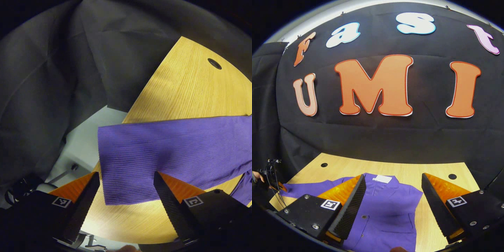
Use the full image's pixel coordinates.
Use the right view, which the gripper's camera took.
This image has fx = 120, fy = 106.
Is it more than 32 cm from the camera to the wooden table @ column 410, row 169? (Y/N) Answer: Y
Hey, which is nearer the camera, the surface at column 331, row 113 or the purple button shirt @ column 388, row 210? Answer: purple button shirt @ column 388, row 210
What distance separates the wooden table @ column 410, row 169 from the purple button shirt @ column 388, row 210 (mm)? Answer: 345
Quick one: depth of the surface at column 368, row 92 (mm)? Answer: 478
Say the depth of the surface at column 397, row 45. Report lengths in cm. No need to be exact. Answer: 35
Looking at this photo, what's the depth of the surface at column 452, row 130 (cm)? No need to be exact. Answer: 48
